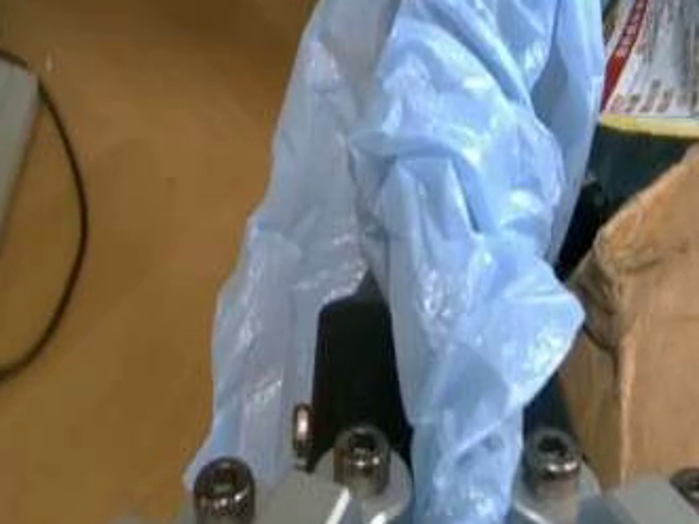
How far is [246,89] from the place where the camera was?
3.215ft

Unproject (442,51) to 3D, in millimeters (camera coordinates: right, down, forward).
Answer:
(11, -19, 82)

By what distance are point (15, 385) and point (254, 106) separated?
0.422m

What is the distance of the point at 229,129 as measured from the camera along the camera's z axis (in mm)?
946

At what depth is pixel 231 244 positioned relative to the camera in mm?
866

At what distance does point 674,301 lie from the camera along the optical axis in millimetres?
92

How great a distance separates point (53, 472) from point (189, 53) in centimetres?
46.9

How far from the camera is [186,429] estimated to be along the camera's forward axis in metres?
0.771

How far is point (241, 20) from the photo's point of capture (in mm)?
1027

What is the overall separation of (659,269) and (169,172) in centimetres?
84.6

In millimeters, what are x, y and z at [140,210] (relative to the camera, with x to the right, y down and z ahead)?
(-259, -48, 854)

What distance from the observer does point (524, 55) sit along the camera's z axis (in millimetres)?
84

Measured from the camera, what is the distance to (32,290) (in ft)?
2.537

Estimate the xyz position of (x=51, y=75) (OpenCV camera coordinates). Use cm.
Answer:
(-38.1, -17.9, 88.4)

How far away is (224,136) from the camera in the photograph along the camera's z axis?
3.081 feet
